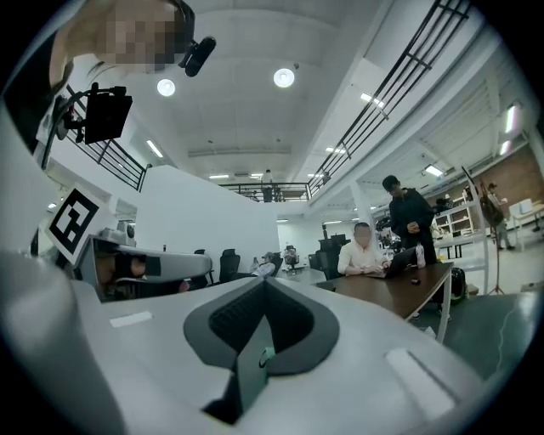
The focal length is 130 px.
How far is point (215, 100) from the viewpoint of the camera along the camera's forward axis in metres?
3.68

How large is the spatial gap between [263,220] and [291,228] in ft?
9.78

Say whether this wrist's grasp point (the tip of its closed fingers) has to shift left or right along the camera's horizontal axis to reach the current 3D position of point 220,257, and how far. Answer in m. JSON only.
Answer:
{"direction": "left", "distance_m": 1.131}

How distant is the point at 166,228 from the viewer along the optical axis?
8.484ft

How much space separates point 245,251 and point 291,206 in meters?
2.93

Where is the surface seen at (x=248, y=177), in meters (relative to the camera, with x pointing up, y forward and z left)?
(2.423, 8.004, 1.495)

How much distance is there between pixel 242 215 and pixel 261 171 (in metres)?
5.61

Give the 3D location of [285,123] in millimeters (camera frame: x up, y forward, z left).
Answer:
(4142, 5044, -597)

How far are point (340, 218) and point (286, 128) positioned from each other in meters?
5.52

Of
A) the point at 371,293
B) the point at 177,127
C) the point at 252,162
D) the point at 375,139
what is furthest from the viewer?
the point at 252,162

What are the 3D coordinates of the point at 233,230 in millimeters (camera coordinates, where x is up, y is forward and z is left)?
(-351, 2913, 899)

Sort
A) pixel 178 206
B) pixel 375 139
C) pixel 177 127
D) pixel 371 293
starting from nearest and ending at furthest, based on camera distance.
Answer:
pixel 371 293
pixel 375 139
pixel 178 206
pixel 177 127

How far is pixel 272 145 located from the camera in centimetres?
625.5

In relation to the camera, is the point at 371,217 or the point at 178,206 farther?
the point at 178,206

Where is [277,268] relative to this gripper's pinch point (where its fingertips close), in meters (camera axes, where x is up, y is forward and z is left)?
(-1.025, 2.376, -0.121)

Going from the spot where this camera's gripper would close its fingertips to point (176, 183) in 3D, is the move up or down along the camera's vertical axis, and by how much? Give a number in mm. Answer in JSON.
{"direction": "up", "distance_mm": 925}

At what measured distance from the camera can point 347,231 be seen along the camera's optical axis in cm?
695.8

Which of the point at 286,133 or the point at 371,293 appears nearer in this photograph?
the point at 371,293

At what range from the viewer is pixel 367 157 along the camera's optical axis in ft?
7.01

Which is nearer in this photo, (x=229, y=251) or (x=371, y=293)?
(x=371, y=293)

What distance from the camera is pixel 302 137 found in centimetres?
511.3

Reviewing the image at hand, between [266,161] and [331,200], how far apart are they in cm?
472.1

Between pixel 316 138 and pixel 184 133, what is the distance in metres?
5.93

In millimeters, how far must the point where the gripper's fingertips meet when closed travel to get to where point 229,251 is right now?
2841

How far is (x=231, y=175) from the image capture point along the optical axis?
762.0 cm

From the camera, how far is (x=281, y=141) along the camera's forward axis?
602.1 cm

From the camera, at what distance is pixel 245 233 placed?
2.94m
